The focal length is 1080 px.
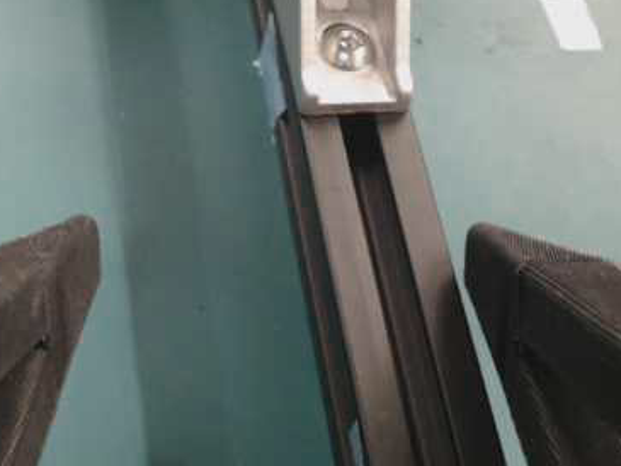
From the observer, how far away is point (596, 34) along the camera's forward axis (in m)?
0.25

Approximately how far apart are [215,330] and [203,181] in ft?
0.11

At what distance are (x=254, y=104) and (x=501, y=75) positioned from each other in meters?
0.06

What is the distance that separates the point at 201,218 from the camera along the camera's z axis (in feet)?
0.67

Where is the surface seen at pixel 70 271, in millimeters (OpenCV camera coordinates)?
(-33, 5, 147)

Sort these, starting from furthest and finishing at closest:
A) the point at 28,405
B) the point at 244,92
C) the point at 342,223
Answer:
the point at 244,92
the point at 342,223
the point at 28,405

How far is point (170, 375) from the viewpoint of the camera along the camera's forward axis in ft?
0.61

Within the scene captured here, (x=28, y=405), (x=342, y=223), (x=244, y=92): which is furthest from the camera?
(x=244, y=92)

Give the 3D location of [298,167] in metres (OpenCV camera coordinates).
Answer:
(-0.002, -0.011, 0.179)

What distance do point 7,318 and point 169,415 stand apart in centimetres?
6.7

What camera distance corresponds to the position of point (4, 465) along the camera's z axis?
0.424 feet

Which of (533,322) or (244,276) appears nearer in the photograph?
(533,322)

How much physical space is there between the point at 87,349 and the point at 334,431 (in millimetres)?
50

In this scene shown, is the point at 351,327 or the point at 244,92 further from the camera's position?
the point at 244,92

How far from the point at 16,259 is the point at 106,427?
55mm

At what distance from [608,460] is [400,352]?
3.7 cm

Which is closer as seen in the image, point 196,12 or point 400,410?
point 400,410

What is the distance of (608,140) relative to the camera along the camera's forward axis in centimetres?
23.3

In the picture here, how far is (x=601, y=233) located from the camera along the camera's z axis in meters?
0.22

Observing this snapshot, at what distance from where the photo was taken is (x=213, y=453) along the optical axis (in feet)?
0.59

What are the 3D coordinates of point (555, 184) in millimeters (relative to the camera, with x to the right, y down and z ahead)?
(50, -10, 224)

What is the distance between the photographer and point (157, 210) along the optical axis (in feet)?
0.67

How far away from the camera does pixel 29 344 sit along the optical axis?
0.428ft
